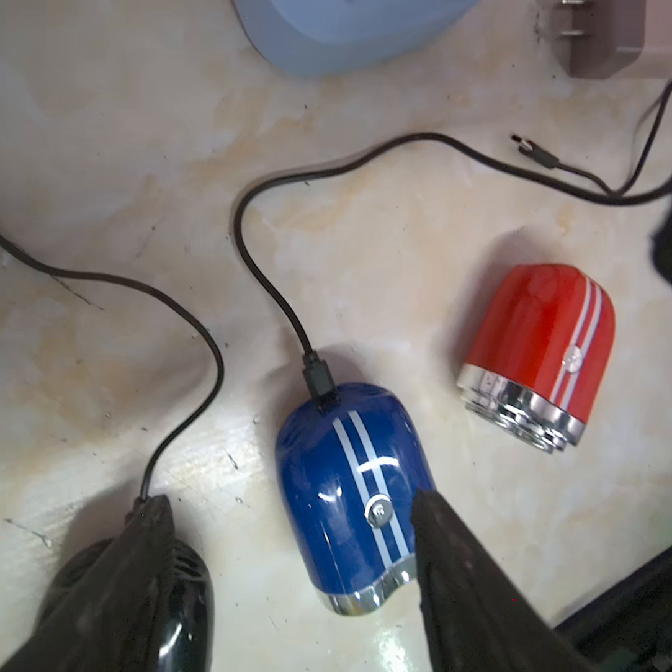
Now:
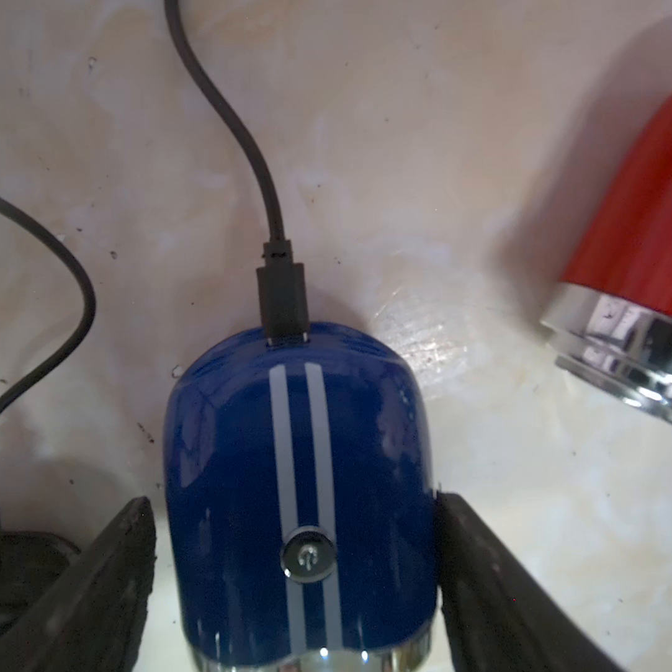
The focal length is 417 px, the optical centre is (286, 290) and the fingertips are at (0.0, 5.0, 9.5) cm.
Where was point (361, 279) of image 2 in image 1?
[365, 360]
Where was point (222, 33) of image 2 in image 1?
[299, 226]
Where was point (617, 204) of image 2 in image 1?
[489, 325]
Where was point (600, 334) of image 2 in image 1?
[487, 391]
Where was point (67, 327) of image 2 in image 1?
[194, 391]
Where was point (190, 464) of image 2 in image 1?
[298, 471]
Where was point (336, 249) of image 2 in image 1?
[352, 343]
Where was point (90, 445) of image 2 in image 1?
[195, 472]
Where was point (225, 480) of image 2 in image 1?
[325, 477]
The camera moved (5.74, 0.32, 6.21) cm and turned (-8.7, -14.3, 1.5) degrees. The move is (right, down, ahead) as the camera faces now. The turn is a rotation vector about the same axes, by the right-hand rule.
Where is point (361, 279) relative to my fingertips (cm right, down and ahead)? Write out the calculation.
Same point in image 1: (365, 360)
Lens distortion: small
With the camera's turn undone = (365, 360) rotated by (8.7, 14.3, -1.5) degrees = (480, 295)
Parallax in x = 480 - 361 = 119 px
Pixels from centre = 480 - 286 = 194 px
Depth = (focal length * move right - pixels from centre * move ahead) / parallax = (417 * 5.74 - 194 * 6.21) / 119 = (2393.58 - 1204.74) / 119 = 1188.84 / 119 = 10.0 cm
Right of the camera = (x - centre x) * depth / focal length = (361 - 286) * 10.0 / 417 = 1.8 cm
Down from the camera = (y - centre y) * depth / focal length = (279 - 290) * 10.0 / 417 = -0.3 cm
From the fingertips = (right, down, depth) - fingertips = (1.8, -0.3, 10.0) - (0.0, 5.0, 9.5) = (1.8, -5.3, 0.5) cm
Is that point where the fingertips would close? no
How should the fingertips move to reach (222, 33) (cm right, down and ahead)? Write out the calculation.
Same point in image 1: (299, 226)
Lens distortion: small
With the camera's turn undone = (299, 226) rotated by (8.7, 14.3, -1.5) degrees = (406, 153)
Parallax in x = 406 - 222 = 184 px
Pixels from centre = 406 - 286 = 120 px
Depth = (focal length * move right - pixels from centre * move ahead) / parallax = (417 * 5.74 - 120 * 6.21) / 184 = (2393.58 - 745.2) / 184 = 1648.38 / 184 = 9.0 cm
Right of the camera ~ -1.4 cm
Down from the camera ~ -5.2 cm
From the fingertips = (right, down, depth) - fingertips = (-1.4, -5.2, 9.0) - (0.0, 5.0, 9.5) = (-1.4, -10.2, -0.5) cm
Is that point where the fingertips would close? no
